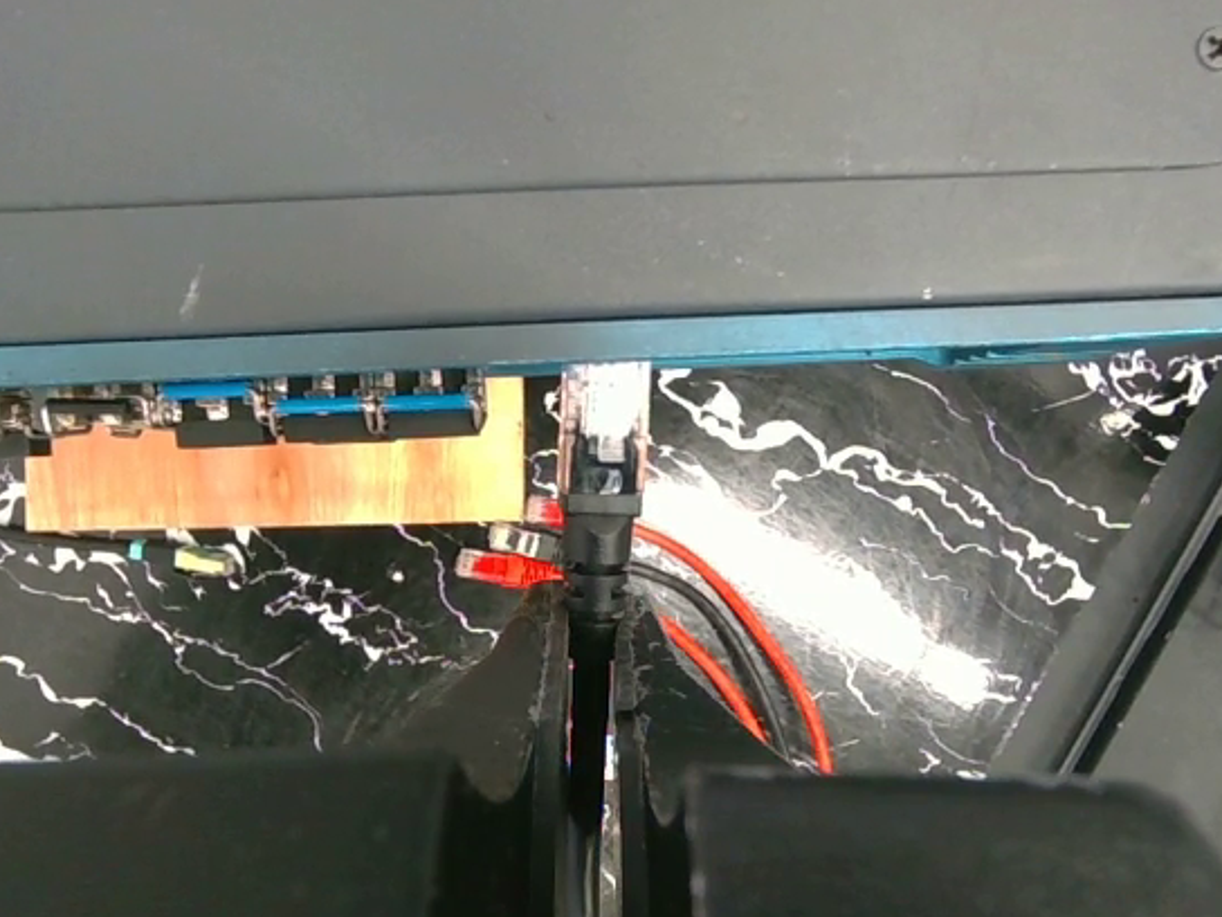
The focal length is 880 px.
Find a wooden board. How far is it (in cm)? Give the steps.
Location: (102, 484)
Endpoints: (28, 467), (522, 449)
Apparent size = √((522 - 28)² + (467 - 449)²) = 494 px
Real size ≈ 22.2 cm
Depth = focal length × real size / apparent size = 880 × 22.2 / 494 = 39.5 cm
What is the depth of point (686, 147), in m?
0.106
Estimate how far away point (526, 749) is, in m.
0.084
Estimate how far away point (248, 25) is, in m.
0.103
